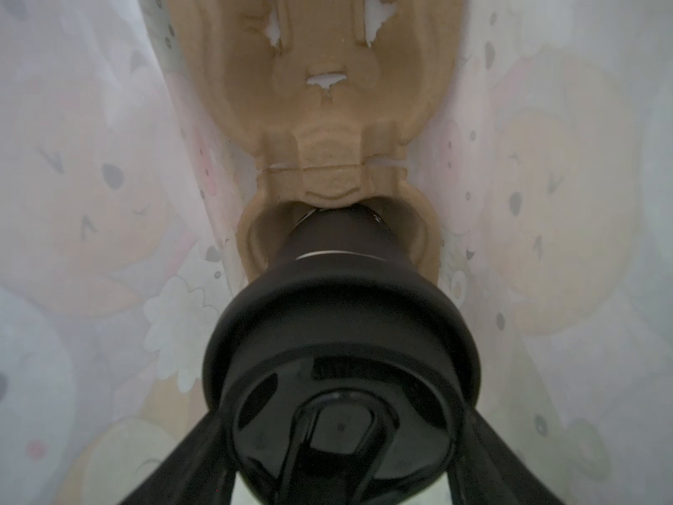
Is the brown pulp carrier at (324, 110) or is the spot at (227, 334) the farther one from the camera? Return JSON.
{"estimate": "brown pulp carrier at (324, 110)"}
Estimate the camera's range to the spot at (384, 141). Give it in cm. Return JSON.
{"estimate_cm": 13.2}
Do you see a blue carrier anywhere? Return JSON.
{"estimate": false}
